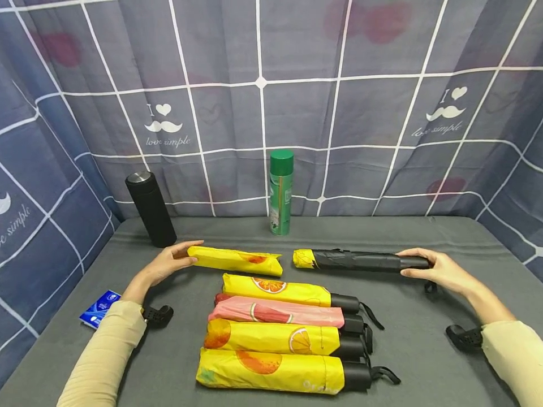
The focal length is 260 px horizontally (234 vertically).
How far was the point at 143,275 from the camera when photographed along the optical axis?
48.1 centimetres

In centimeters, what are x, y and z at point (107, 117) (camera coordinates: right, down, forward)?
(-37.2, -21.7, 55.8)

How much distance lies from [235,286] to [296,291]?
120 mm

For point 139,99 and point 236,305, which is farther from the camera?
point 139,99

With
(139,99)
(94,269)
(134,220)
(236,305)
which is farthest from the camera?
(134,220)

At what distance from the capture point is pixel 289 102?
566 mm

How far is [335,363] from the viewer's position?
0.414 meters

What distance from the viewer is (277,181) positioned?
0.591 m

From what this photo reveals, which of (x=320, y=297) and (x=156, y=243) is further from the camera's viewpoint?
(x=156, y=243)

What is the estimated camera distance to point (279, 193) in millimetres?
612

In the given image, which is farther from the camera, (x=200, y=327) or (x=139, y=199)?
(x=139, y=199)

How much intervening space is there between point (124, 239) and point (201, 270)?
0.268 m

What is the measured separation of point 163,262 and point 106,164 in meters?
0.366

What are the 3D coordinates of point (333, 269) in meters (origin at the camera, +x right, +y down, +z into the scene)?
(0.136, 0.163, 0.598)

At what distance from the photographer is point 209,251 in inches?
21.68

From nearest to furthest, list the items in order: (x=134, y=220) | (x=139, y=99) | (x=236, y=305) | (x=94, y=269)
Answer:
(x=236, y=305), (x=139, y=99), (x=94, y=269), (x=134, y=220)

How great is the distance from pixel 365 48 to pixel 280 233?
47.4cm

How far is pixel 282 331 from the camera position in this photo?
0.440m

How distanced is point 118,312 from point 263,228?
41.7cm

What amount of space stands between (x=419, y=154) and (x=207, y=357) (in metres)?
0.660

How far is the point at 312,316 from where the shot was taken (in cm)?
47.1

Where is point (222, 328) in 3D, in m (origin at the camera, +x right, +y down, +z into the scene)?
(-0.085, 0.240, 0.444)

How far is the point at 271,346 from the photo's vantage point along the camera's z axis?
429 mm
